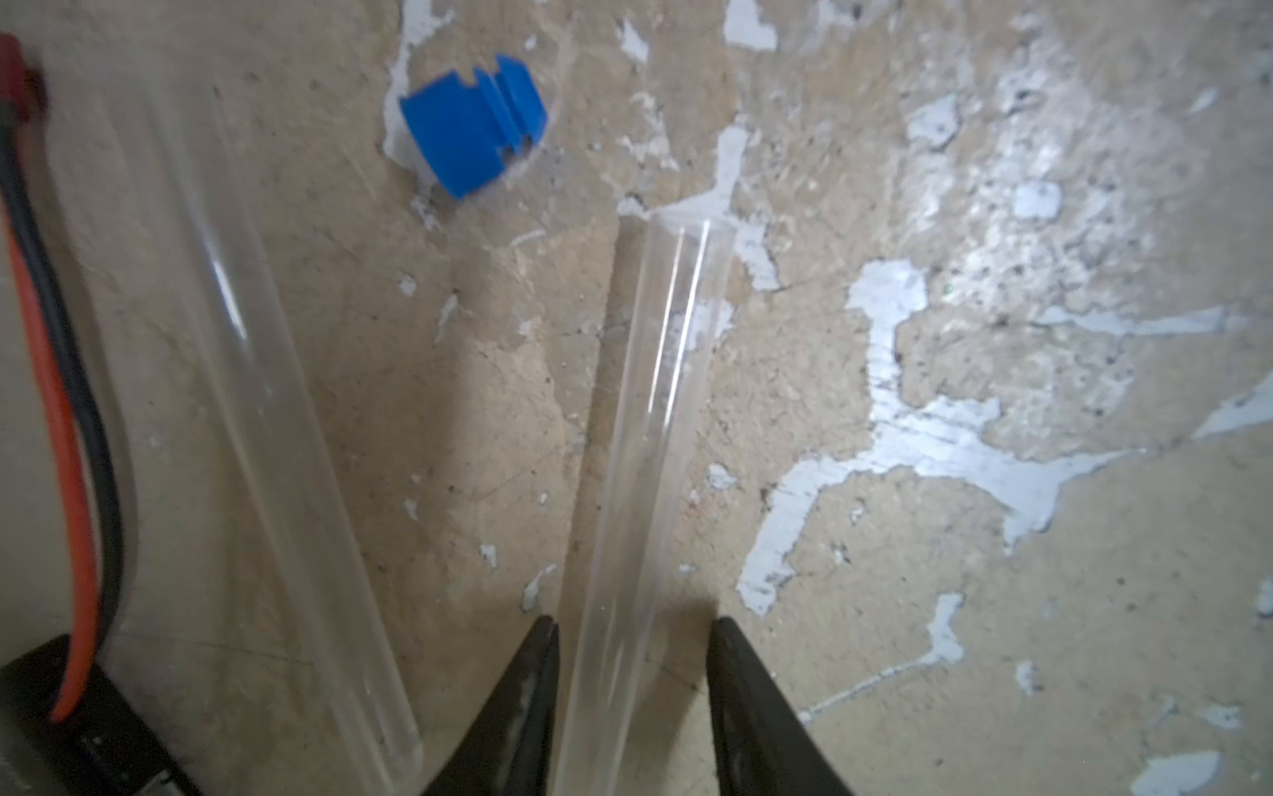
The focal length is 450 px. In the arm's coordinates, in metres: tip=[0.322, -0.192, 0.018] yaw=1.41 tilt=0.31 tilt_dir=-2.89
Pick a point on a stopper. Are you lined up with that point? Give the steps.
Stopper: pixel (475, 131)
Spot straight below the gripper: (638, 626)
Error right in the image ≈ -0.024 m
Error up in the image ≈ 0.092 m
Image right, in the arm's axes = (cos(yaw), sin(yaw)) = (cos(1.41), sin(1.41)) = (0.160, 0.987)
Image up, in the arm's axes = (-sin(yaw), cos(yaw)) = (-0.987, 0.160)
Move = error right × image right + error up × image up = -0.024 × (0.160, 0.987) + 0.092 × (-0.987, 0.160) = (-0.095, -0.009) m
New position = tip + move = (0.322, -0.192) + (-0.095, -0.009) = (0.227, -0.201) m
Distance to move = √((-0.095)² + (-0.009)²) = 0.095 m
Lined up (within 0.02 m)? 0.095 ≥ 0.02, so no
